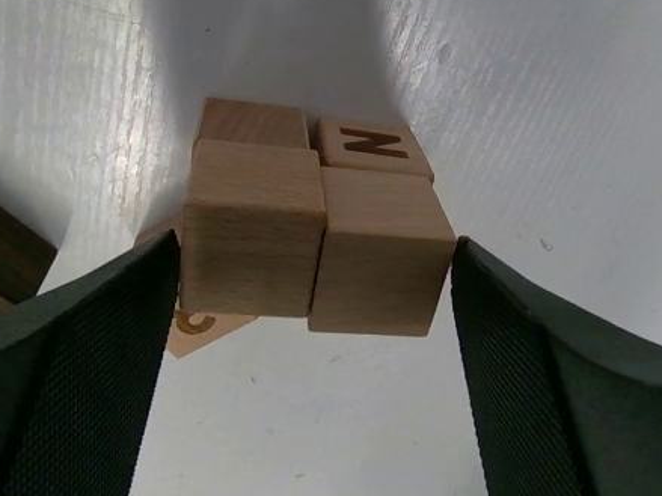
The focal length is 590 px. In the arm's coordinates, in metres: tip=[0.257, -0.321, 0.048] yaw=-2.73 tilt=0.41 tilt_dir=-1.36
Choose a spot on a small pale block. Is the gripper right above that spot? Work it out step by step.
Small pale block: at (389, 238)
Where the gripper would land: (312, 244)
Error right in the picture ≈ 0.015 m
Error up in the picture ≈ 0.014 m
Picture right, in the arm's axes = (cos(yaw), sin(yaw)) = (cos(-2.73), sin(-2.73)) = (-0.916, -0.400)
Picture up, in the arm's axes = (-sin(yaw), cos(yaw)) = (0.400, -0.916)
Move = error right × picture right + error up × picture up = 0.015 × (-0.916, -0.400) + 0.014 × (0.400, -0.916) = (-0.008, -0.019) m
Target = tip + move = (0.257, -0.321) + (-0.008, -0.019) = (0.249, -0.340) m
Distance to move = √((-0.008)² + (-0.019)²) = 0.021 m
Lined up (within 0.02 m)? 0.021 ≥ 0.02, so no
